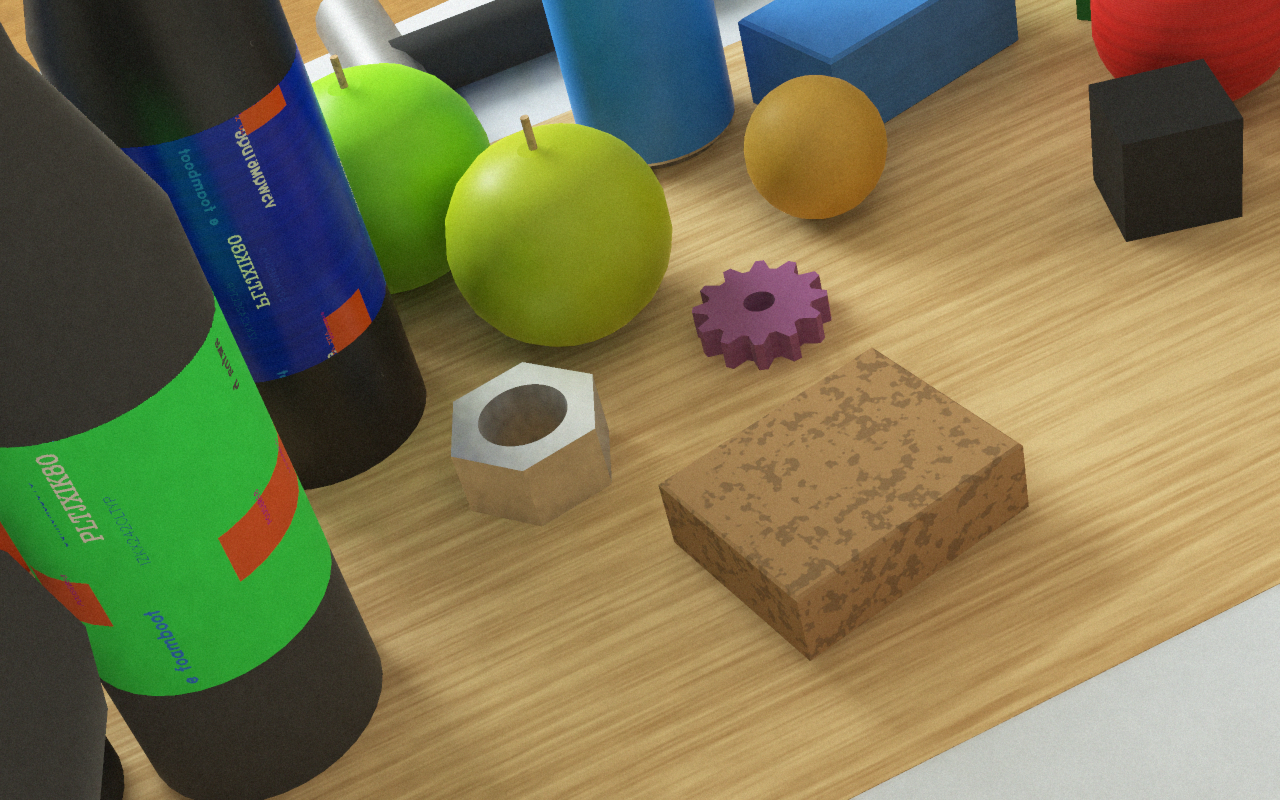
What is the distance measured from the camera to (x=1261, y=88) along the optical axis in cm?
54.5

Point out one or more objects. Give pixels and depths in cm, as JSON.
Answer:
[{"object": "ball", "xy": [815, 147], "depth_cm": 51.1}, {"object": "nut", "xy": [540, 465], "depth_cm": 45.3}]

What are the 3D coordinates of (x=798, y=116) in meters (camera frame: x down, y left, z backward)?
(-0.082, -0.046, -0.513)

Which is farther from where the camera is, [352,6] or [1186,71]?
[352,6]

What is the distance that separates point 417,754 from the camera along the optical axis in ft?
1.361

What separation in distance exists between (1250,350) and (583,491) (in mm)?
176

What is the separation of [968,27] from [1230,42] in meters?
0.094

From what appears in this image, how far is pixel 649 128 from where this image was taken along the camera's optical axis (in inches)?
22.30

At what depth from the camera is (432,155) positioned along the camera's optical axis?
519 mm

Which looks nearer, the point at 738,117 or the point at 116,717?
the point at 116,717

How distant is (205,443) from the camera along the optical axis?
0.359m

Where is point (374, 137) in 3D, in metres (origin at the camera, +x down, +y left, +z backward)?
(-0.076, 0.077, -0.513)

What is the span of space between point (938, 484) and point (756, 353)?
9.0 cm

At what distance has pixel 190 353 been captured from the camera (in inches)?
13.83

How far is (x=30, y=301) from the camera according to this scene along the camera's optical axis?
32.5 cm

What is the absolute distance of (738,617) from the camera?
42.6cm

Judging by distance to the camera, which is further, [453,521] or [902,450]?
[453,521]

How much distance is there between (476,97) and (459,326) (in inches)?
5.34
